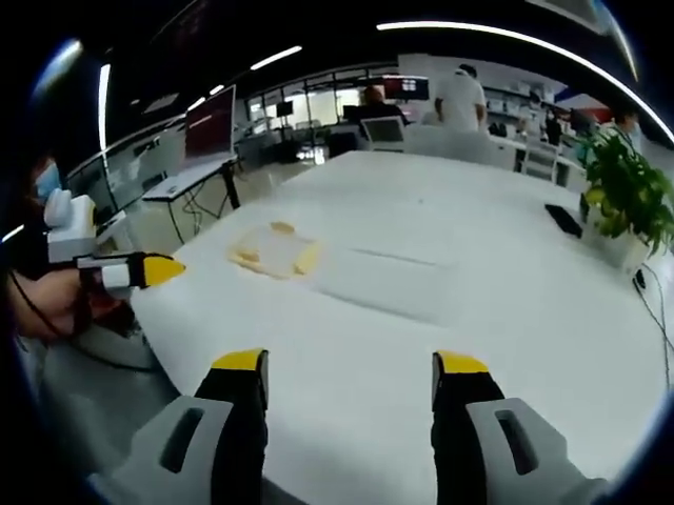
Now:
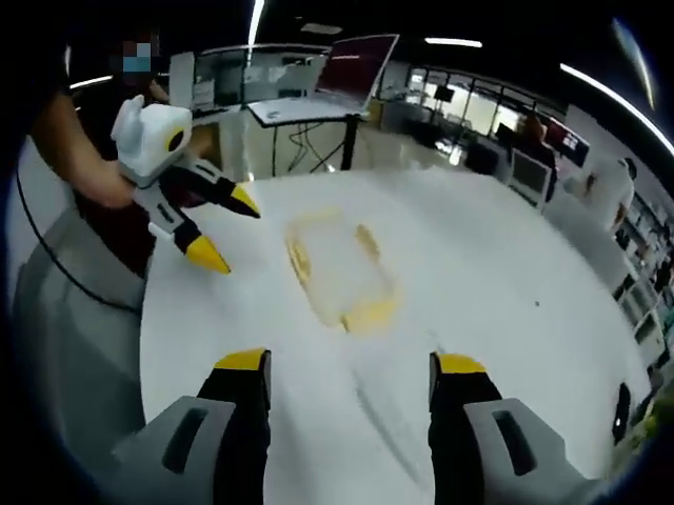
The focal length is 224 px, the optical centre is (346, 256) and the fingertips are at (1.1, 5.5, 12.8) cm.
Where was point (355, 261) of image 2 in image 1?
[282, 240]
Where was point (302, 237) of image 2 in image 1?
[242, 245]
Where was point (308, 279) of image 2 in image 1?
[259, 264]
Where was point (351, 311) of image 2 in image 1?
[298, 262]
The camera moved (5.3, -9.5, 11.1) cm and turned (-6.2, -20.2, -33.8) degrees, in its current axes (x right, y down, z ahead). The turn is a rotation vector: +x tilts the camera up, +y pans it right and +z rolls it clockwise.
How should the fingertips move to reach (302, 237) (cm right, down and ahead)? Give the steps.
Same point in image 1: (242, 245)
Lens distortion: too large to triangulate
Depth by eye ~ 33.2 cm
Right of the camera = (x - centre x) * depth / focal length = (302 - 346) * 33.2 / 224 = -6.5 cm
Down from the camera = (y - centre y) * depth / focal length = (237 - 256) * 33.2 / 224 = -2.8 cm
From the fingertips = (right, down, depth) - fingertips = (-6.5, -2.8, 33.2) - (1.1, 5.5, 12.8) = (-7.6, -8.3, 20.4) cm
Between the fingers? no
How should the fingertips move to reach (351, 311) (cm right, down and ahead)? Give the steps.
Same point in image 1: (298, 262)
Lens distortion: small
With the camera's turn undone = (298, 262) rotated by (6.2, 20.2, 33.8) degrees = (385, 234)
Disparity in y = 234 - 311 = -77 px
Pixels from centre = 234 - 256 = -22 px
Depth = (focal length * move down - pixels from centre * move ahead) / disparity = (224 * (-9.5) - (-22) * 11.1) / (-77) = (-2128 - (-244.2)) / (-77) = -1883.8 / (-77) = 24.5 cm
Right of the camera ~ 0.6 cm
Down from the camera ~ 6.3 cm
From the fingertips = (right, down, depth) - fingertips = (0.6, 6.3, 24.5) - (1.1, 5.5, 12.8) = (-0.5, 0.8, 11.7) cm
Between the fingers? no
